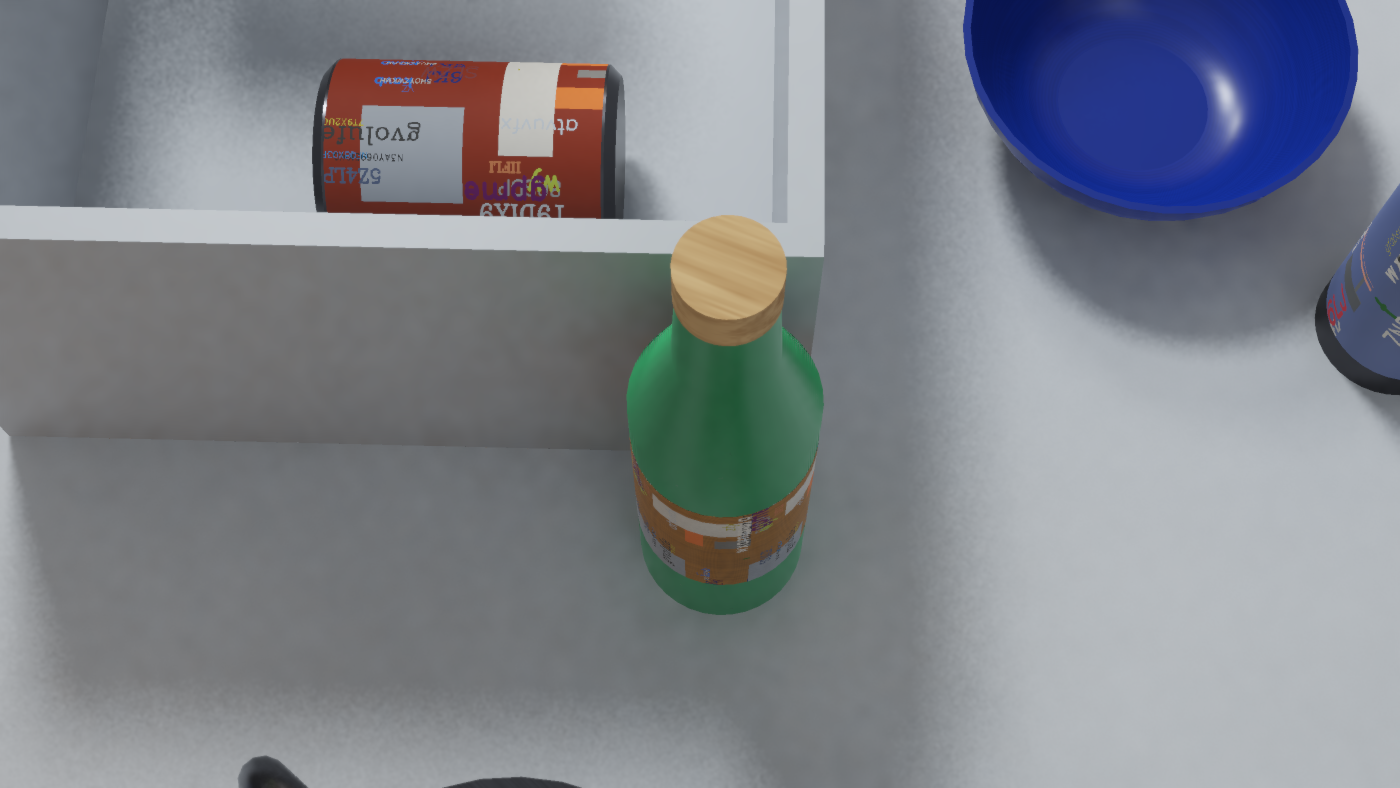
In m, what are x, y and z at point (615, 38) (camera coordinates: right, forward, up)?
(-0.035, 0.775, 0.147)

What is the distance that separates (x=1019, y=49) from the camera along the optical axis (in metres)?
0.760

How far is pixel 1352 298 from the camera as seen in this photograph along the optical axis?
689 millimetres

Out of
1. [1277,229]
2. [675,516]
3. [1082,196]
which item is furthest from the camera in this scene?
[1277,229]

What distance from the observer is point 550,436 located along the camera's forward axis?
2.292 ft

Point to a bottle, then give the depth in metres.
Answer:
(724, 425), 0.535 metres

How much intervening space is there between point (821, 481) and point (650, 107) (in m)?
0.173

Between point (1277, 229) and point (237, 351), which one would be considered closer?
point (237, 351)

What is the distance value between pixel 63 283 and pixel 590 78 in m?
0.206

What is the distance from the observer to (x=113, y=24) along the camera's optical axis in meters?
0.778

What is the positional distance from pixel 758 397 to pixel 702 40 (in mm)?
286

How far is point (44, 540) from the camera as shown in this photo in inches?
27.48

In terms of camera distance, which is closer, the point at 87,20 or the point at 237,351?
the point at 237,351

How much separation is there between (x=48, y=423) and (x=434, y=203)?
0.168m

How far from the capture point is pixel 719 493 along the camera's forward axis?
1.833ft

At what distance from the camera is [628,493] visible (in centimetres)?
70.4

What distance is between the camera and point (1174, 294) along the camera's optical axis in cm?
73.4

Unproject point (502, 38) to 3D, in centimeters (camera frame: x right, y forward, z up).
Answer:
(-8.2, 77.5, 14.7)
